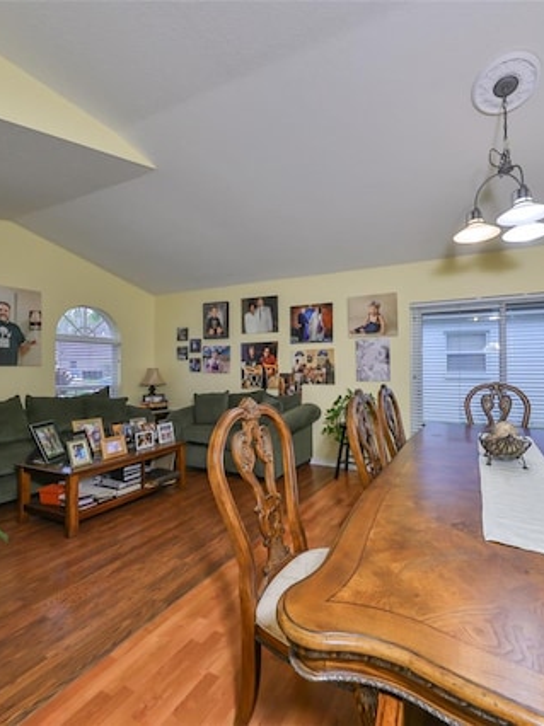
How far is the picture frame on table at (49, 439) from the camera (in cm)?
300.8
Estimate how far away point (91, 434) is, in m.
2.95
